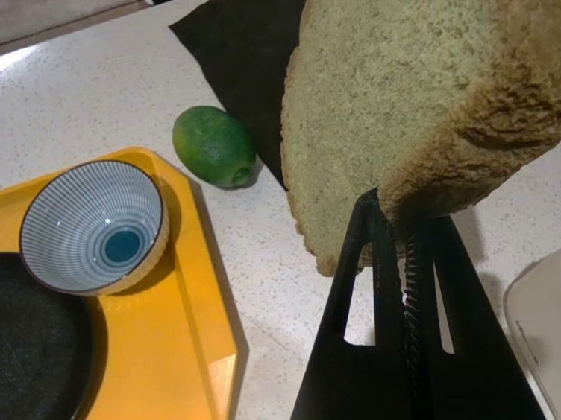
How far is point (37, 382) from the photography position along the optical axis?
40.7 cm

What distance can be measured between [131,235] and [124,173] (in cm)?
5.7

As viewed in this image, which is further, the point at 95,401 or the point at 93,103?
the point at 93,103

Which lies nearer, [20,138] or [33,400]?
[33,400]

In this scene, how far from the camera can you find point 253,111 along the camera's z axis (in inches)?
19.63

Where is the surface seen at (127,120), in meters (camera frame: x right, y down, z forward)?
(-0.152, -0.090, 0.521)

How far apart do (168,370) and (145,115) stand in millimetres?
259

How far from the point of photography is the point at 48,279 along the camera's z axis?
39.0 cm

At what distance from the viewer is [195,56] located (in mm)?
537

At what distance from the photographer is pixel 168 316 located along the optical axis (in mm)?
417

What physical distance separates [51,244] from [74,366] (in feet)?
0.332

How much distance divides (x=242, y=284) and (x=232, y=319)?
3.3 centimetres

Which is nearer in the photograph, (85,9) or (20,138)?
(20,138)

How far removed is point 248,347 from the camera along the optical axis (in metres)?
0.411

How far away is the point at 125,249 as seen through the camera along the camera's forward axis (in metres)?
0.439

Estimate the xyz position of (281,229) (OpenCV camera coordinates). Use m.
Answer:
(0.002, 0.019, 0.455)

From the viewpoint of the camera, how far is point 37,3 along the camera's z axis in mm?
1946
